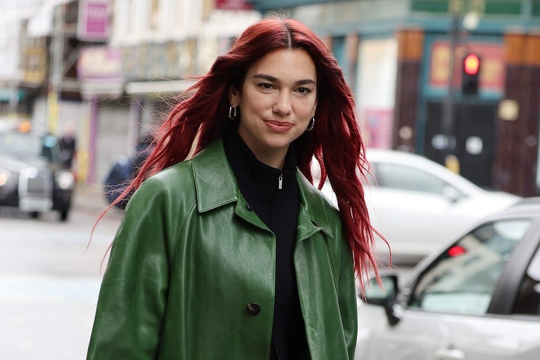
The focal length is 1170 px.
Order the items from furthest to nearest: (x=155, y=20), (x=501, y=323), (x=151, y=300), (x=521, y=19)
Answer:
(x=155, y=20) → (x=521, y=19) → (x=501, y=323) → (x=151, y=300)

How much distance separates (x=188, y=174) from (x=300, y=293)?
389 mm

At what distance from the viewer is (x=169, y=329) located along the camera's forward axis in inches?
105

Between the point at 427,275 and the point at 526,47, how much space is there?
1903cm

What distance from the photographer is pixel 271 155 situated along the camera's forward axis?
2.91 meters

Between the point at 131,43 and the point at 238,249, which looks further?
the point at 131,43

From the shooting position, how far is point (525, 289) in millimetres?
4339

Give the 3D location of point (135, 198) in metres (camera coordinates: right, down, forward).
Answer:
(-0.31, 0.04, 2.72)

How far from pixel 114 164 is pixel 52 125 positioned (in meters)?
26.0

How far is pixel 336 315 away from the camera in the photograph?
115 inches

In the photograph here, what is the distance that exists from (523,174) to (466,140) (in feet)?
4.55

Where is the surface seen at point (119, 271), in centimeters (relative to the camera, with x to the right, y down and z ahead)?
(-35, 21, 270)

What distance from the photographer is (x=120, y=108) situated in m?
39.9

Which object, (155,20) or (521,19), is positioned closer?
(521,19)

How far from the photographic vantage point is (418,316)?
492cm

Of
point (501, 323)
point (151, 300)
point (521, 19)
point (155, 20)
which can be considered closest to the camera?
point (151, 300)

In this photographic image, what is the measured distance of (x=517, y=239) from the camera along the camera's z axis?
4591 mm

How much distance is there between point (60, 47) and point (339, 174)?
138ft

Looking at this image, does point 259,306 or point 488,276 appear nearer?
point 259,306

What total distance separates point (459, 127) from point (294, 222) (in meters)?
21.6

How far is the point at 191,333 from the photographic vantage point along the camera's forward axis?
2.67m

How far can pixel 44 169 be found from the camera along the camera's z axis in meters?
23.2

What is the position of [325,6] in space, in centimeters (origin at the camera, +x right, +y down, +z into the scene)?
(128, -399, 2702)
